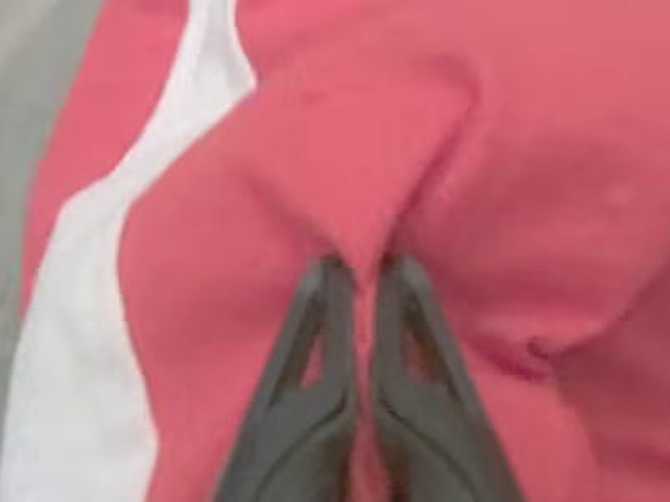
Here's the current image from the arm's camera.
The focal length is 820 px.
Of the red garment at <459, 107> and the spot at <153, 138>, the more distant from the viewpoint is the spot at <153, 138>.
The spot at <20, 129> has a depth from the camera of 21.9 centimeters.
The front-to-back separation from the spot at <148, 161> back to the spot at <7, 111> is 4.5 centimeters.
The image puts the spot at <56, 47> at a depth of 24.0 centimeters.
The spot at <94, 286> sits 14.5 centimeters from the camera.
